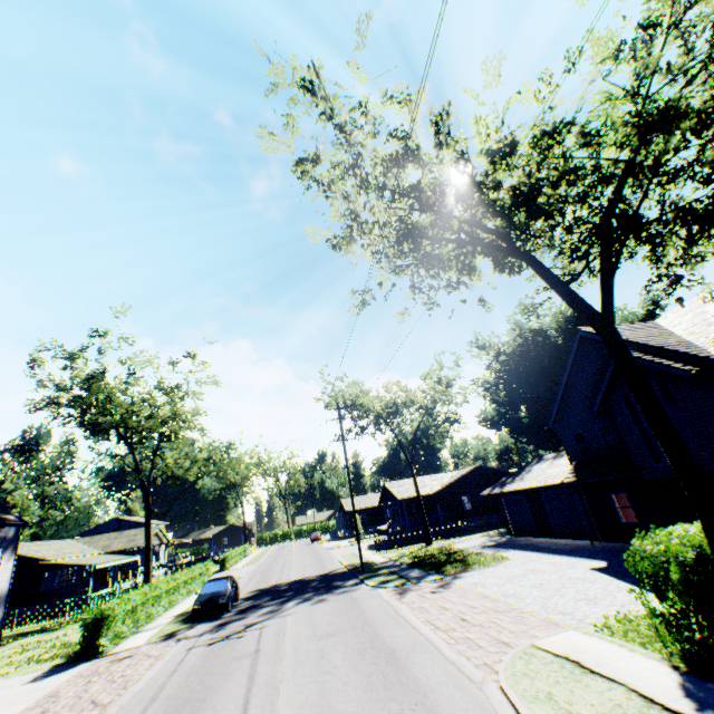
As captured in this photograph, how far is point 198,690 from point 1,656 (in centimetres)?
1806

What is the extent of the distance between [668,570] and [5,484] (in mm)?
87162

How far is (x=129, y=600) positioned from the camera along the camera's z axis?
18.0 metres

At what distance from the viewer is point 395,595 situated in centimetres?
1673

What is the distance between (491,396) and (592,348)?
35131mm

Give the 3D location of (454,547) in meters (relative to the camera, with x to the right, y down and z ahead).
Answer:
(7.80, 15.19, 28.52)

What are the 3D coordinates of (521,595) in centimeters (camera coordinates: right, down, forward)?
(620, 898, 1346)

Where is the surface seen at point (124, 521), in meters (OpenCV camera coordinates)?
(-41.78, 29.56, 64.12)

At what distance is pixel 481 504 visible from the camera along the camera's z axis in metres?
42.0

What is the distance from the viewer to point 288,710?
8.14 meters

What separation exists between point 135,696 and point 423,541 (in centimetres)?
2884

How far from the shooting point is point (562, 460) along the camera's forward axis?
26391 mm

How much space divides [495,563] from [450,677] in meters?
13.4

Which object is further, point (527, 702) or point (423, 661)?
point (423, 661)

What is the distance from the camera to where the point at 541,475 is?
25.5m

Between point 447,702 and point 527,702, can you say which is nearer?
point 527,702

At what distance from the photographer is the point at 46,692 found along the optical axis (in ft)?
40.0

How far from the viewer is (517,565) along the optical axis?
18562 mm

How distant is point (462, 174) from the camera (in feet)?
36.7

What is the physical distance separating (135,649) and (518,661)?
15.9 m

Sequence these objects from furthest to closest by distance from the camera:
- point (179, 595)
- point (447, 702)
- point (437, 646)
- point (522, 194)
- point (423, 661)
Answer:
1. point (179, 595)
2. point (522, 194)
3. point (437, 646)
4. point (423, 661)
5. point (447, 702)

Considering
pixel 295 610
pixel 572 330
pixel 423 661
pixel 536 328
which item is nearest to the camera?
pixel 423 661

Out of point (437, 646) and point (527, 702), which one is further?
point (437, 646)
